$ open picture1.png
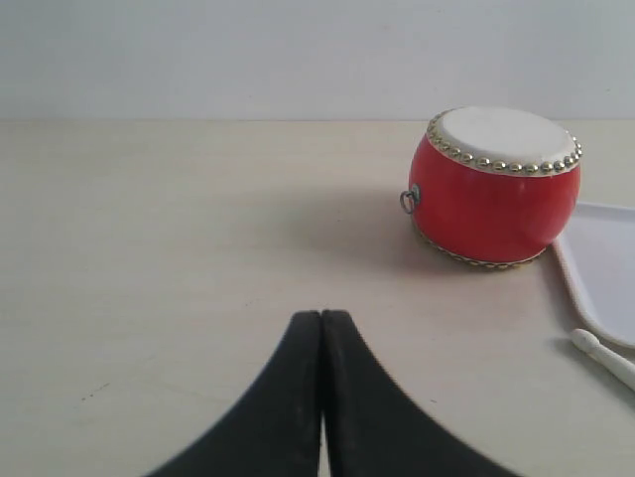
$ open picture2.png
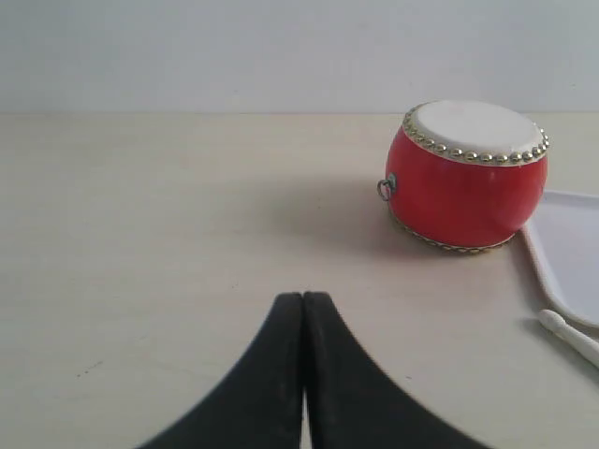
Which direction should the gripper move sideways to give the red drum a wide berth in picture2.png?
left
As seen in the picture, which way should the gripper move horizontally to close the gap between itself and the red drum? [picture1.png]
right
